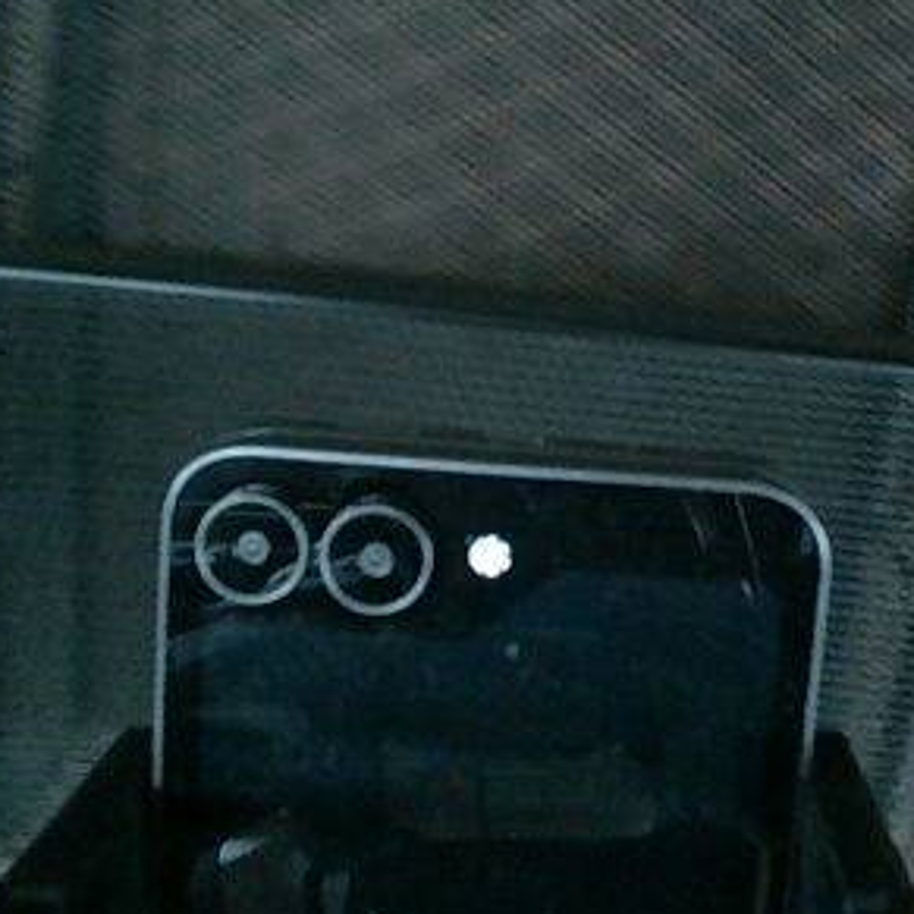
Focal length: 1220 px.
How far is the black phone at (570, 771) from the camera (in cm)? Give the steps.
Actual size ≈ 7.2 cm
Endpoints: (159, 761), (799, 778)
Apparent size = sqrt((799 - 159)^2 + (778 - 761)^2) = 640 px
Depth = focal length * actual size / apparent size = 1220 * 7.2 / 640 = 13.7 cm
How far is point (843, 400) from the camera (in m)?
0.356
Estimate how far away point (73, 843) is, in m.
0.124
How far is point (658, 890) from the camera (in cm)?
13.7
